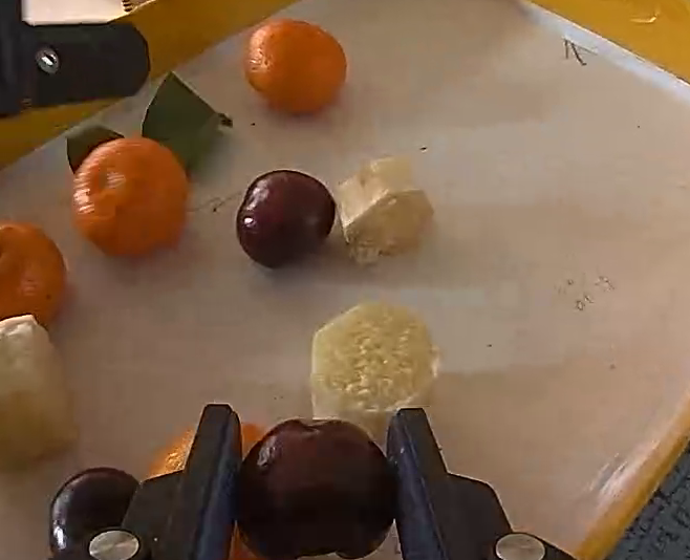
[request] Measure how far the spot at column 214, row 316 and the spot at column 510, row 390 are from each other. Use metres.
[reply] ~0.087 m.
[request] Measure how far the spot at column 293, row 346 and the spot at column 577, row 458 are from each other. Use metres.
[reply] ~0.083 m.
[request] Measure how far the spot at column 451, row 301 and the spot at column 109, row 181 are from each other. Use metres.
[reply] ~0.107 m.
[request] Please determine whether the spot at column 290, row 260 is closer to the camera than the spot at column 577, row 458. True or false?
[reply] False.
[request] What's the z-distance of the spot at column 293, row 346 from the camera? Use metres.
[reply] ~0.179 m.
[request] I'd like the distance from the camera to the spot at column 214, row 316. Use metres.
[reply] ~0.186 m.
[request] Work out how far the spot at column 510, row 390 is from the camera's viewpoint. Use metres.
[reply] ~0.167 m.
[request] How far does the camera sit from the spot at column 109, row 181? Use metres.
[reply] ~0.182 m.
